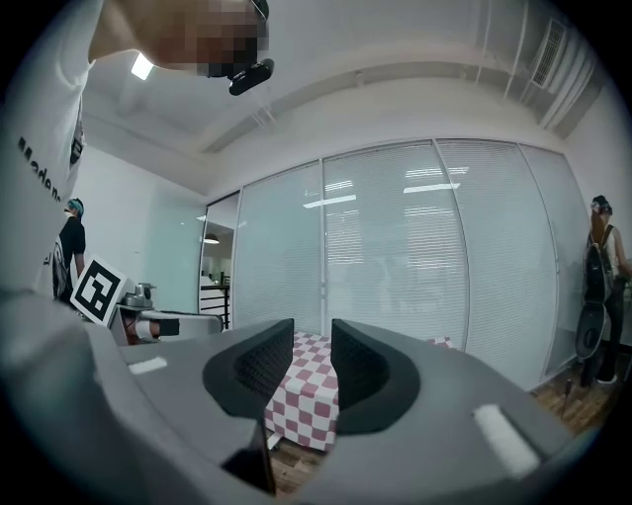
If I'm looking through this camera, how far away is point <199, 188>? 230 cm
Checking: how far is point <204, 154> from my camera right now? 233 cm
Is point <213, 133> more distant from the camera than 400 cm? no
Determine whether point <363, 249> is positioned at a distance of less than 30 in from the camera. no
